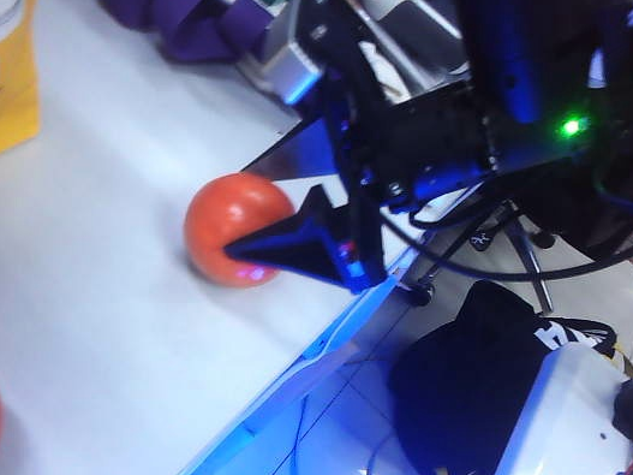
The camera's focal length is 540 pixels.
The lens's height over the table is three hundred twenty-two millimetres.
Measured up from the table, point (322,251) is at one hundred one millimetres.
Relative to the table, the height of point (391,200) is one hundred thirty-one millimetres.
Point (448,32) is eighty-three millimetres above the table.
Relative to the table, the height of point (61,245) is zero millimetres.
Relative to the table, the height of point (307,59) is one hundred sixty-nine millimetres.
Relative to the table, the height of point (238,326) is zero millimetres.
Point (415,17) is eighty-one millimetres above the table.
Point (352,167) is one hundred thirty-four millimetres above the table.
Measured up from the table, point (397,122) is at one hundred fifty-eight millimetres.
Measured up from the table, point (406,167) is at one hundred forty-seven millimetres.
